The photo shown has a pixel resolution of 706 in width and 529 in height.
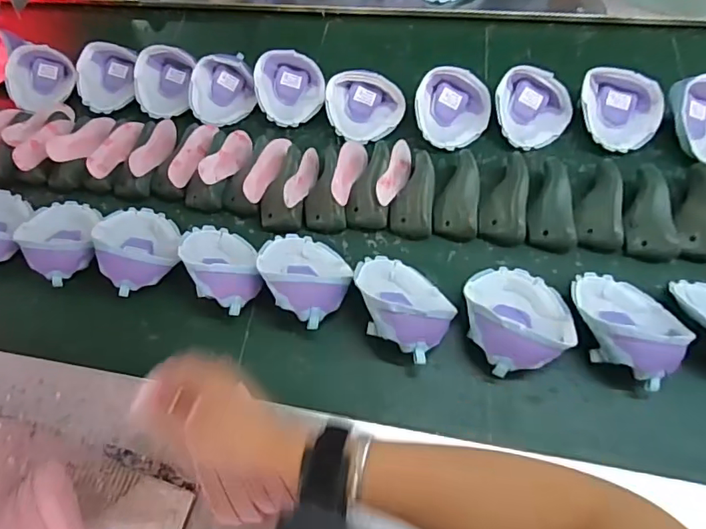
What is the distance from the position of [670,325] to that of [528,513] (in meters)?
0.44

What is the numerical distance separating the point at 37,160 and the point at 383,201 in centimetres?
55.8

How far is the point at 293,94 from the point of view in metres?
0.87

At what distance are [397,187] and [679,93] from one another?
0.45 metres

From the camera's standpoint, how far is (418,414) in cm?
62.7

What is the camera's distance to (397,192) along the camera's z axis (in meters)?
0.77

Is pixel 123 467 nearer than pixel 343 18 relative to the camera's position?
Yes

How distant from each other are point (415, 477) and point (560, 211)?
0.51 meters

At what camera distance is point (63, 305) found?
2.198 feet

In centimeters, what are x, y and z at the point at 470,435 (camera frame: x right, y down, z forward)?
(13.0, 19.8, 62.8)

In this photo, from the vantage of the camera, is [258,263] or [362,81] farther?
[362,81]

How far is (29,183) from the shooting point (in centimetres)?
76.9

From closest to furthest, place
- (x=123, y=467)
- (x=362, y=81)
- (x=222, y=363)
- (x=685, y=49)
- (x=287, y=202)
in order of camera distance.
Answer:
(x=222, y=363), (x=123, y=467), (x=287, y=202), (x=362, y=81), (x=685, y=49)

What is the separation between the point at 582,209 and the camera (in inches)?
30.53

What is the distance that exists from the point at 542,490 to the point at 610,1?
99.0cm

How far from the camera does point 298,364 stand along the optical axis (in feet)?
2.15

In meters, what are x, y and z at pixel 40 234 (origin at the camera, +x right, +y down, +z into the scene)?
(-0.465, -0.044, 0.684)

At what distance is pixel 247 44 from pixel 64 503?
0.85 m

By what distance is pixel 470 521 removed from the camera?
36.6 centimetres

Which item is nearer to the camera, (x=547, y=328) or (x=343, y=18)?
(x=547, y=328)

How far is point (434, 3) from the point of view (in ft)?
3.33

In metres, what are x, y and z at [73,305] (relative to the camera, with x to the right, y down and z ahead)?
(-0.401, 0.059, 0.672)

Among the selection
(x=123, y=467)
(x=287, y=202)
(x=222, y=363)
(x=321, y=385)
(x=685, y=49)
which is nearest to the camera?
(x=222, y=363)
